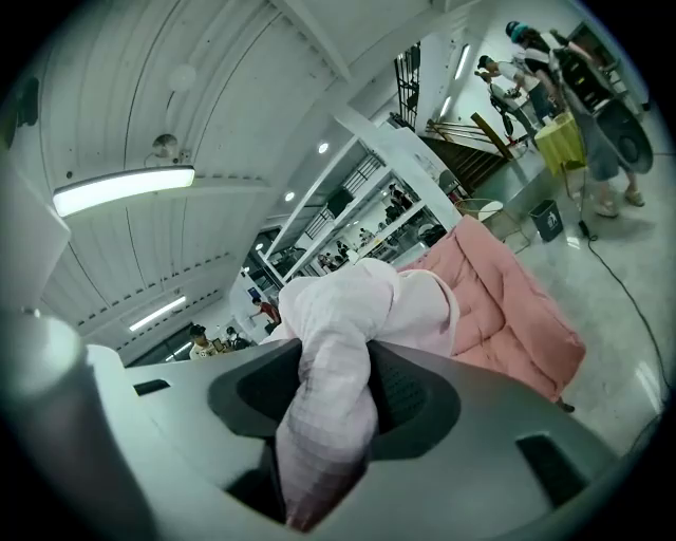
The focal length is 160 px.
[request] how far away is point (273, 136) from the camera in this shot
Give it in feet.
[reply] 5.2
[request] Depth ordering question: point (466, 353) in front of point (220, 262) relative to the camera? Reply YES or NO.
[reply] YES.
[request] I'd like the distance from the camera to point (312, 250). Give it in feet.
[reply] 5.8
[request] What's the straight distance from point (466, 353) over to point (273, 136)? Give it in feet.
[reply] 8.7
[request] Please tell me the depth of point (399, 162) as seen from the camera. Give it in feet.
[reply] 4.6
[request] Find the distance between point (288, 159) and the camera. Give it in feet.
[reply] 6.6
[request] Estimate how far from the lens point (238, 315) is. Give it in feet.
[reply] 13.3
